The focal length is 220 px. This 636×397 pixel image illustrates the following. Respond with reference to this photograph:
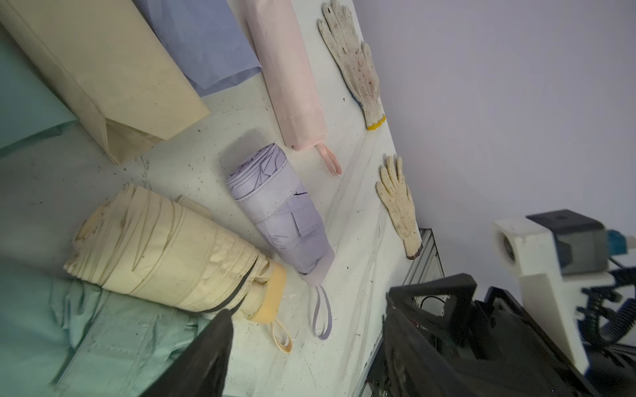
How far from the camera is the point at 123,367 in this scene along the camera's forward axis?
122 mm

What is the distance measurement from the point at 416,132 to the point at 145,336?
0.587 metres

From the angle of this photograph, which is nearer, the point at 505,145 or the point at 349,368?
the point at 349,368

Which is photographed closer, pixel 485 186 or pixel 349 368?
pixel 349 368

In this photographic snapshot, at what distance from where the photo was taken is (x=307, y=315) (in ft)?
0.911

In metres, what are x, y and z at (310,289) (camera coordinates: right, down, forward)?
(-0.004, 0.113, 0.287)

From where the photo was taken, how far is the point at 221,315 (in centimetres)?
8.8

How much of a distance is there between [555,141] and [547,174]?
0.062 m

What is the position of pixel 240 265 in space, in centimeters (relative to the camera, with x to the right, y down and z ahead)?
(-6.0, 5.4, 18.3)

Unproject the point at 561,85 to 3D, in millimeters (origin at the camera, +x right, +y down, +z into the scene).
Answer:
(427, -178, 383)

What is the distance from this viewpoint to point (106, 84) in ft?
0.462

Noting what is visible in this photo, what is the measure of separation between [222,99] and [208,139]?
0.045 m

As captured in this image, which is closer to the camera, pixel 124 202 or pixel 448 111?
pixel 124 202

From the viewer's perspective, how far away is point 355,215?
37.8cm

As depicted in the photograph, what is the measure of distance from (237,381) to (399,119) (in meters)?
0.564

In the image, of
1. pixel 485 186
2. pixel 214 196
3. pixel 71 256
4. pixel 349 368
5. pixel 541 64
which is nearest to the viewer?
pixel 71 256

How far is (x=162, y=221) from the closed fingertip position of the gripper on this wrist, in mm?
115

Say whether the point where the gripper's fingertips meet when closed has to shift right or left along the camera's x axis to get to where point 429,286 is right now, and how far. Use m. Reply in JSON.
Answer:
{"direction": "right", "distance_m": 0.122}

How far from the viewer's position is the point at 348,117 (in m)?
0.399

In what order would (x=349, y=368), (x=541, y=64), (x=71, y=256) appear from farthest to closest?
(x=541, y=64)
(x=349, y=368)
(x=71, y=256)

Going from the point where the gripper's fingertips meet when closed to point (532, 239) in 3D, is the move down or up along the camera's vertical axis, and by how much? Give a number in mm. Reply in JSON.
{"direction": "up", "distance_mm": 24}

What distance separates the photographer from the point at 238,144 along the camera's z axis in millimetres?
238

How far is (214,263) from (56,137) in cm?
12.8

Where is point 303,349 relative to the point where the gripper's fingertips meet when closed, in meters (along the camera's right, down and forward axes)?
(-0.012, 0.123, 0.172)

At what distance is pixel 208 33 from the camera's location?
19.8 centimetres

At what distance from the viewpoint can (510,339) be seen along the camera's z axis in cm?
16.9

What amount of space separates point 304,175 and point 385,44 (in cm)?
40.1
